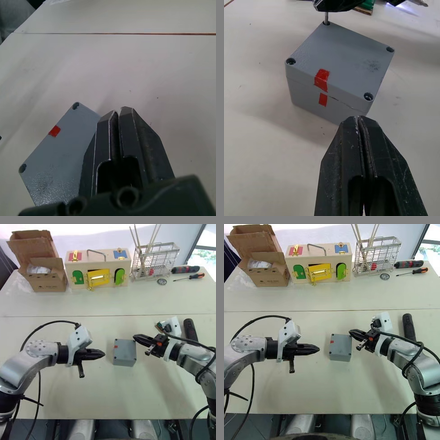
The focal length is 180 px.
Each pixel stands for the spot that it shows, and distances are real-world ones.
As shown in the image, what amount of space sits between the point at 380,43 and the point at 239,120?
151 mm

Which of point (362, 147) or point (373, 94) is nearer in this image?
point (362, 147)

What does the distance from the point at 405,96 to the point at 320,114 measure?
0.10 meters

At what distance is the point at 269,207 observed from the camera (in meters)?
0.13

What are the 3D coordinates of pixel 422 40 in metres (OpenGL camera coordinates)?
(0.140, 0.105, -0.267)

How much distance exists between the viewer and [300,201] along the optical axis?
5.36 inches

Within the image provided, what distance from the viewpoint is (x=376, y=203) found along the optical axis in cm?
6.1

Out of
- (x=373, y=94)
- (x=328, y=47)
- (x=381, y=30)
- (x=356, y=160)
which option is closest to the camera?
(x=356, y=160)

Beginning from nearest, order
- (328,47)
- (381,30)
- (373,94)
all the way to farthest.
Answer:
(373,94) → (328,47) → (381,30)

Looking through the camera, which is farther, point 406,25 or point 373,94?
point 406,25

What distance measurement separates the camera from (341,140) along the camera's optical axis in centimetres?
7.4

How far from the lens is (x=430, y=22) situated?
29.7cm

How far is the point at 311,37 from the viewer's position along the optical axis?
0.16 m

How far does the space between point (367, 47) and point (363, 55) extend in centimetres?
1.2

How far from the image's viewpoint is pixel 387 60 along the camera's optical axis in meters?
0.15

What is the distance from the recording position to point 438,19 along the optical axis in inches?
12.03

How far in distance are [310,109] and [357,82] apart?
0.06m

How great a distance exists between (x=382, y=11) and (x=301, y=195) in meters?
0.30

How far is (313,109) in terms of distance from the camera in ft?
0.56

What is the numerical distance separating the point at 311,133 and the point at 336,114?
3.0 cm

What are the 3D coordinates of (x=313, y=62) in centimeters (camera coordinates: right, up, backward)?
(-1.5, 3.6, -14.1)

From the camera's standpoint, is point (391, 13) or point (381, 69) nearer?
point (381, 69)

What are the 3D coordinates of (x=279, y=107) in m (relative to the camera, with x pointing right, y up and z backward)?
(-0.052, 0.000, -0.178)
